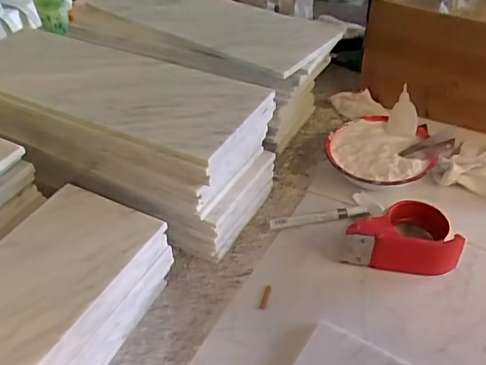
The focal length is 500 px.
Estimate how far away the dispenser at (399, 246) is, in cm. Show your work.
Endpoints: (347, 227), (465, 245)
Real size ≈ 16.0 cm
Apparent size = √((465 − 347)² + (245 − 227)²) = 119 px
Distance = focal length × real size / apparent size = 500 × 16.0 / 119 = 67.2 cm
